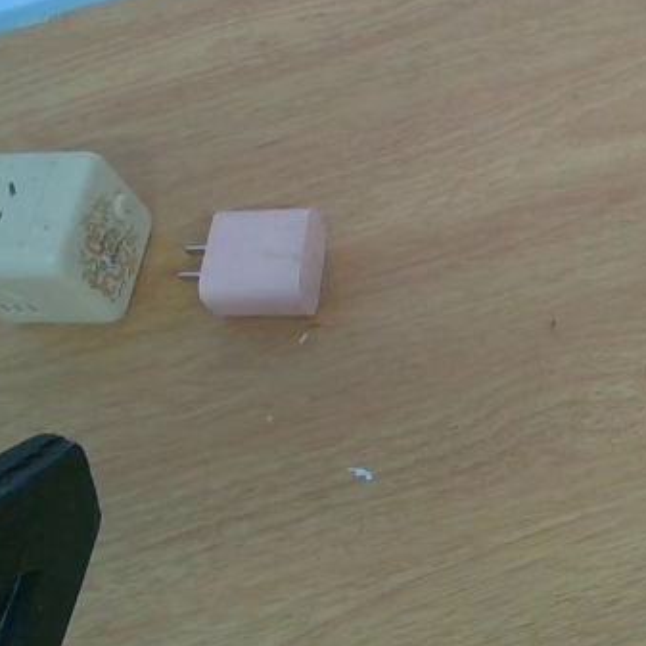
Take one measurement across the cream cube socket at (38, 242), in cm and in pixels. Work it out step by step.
Actual size ≈ 6.9 cm
Endpoints: (38, 154), (38, 321)
Size in pixels = 321 - 154 = 167 px
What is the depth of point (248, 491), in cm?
27.7
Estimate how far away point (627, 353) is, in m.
0.285
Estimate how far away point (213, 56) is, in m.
0.398
